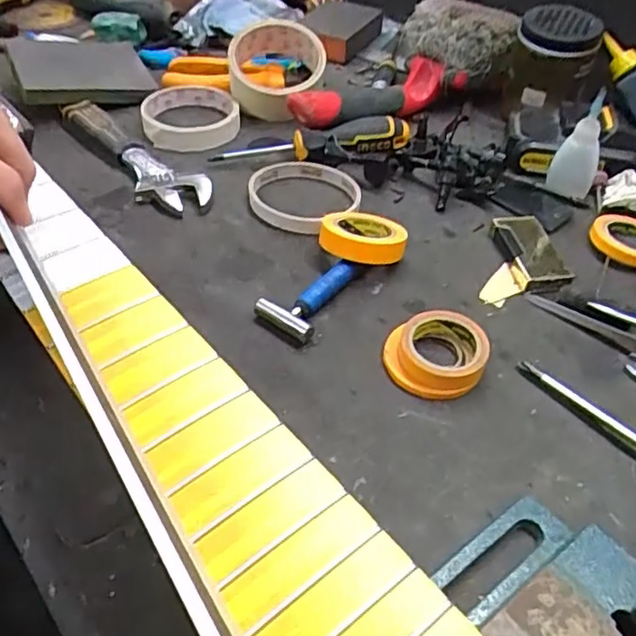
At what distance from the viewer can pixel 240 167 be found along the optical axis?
520mm

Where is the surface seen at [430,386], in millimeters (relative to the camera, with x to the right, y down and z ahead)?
(65, 39, 366)

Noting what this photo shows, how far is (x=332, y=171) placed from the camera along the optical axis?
0.513 m

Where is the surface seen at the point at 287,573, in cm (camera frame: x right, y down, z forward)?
(-1.1, 9.1, 22.3)

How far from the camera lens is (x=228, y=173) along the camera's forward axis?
519mm

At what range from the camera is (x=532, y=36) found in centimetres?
54.8

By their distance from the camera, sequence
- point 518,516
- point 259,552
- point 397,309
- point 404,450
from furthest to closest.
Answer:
1. point 397,309
2. point 404,450
3. point 518,516
4. point 259,552

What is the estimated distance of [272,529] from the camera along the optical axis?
235 millimetres

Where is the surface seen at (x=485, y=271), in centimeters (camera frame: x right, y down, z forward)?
(11.8, -3.3, 44.6)

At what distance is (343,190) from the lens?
0.511 m

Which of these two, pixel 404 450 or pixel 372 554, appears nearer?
pixel 372 554

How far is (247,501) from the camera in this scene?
0.243m

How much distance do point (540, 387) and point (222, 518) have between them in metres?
0.220

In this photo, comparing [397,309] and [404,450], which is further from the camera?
[397,309]

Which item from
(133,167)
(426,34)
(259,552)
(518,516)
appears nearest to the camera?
(259,552)

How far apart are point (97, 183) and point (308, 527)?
380 mm

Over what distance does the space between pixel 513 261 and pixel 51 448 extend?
0.315 metres

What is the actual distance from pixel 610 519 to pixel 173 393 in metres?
0.226

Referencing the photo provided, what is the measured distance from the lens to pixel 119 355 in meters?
0.290

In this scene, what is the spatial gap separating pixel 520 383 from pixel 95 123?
41.7cm

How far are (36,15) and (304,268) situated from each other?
0.577m

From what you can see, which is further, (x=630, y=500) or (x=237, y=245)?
(x=237, y=245)

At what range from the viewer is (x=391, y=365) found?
37.5 centimetres
